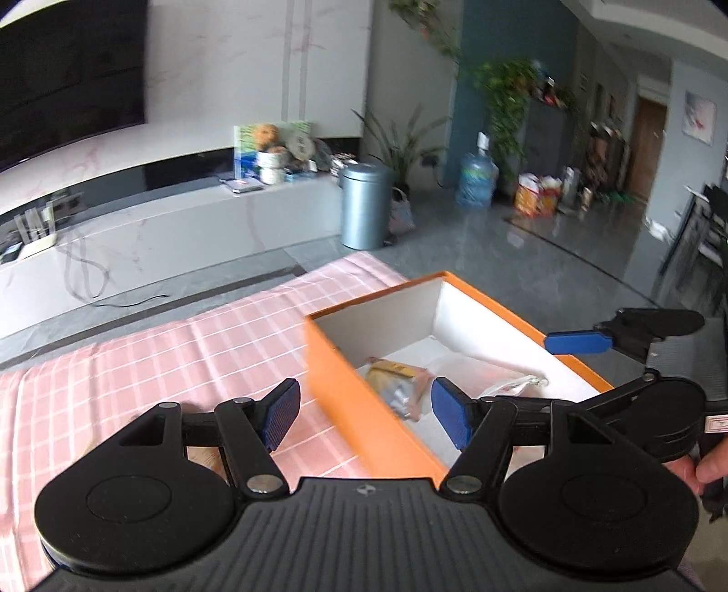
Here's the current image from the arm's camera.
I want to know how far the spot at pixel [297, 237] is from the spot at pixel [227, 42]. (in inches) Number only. 42.4
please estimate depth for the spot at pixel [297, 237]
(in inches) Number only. 65.8
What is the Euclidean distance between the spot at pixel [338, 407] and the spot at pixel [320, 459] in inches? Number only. 2.4
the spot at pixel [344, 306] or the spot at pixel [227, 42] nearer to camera spot at pixel [344, 306]
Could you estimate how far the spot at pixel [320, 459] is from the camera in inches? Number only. 12.9
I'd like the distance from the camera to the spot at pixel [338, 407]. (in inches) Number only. 13.3
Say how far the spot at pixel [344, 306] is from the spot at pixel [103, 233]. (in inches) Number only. 50.9
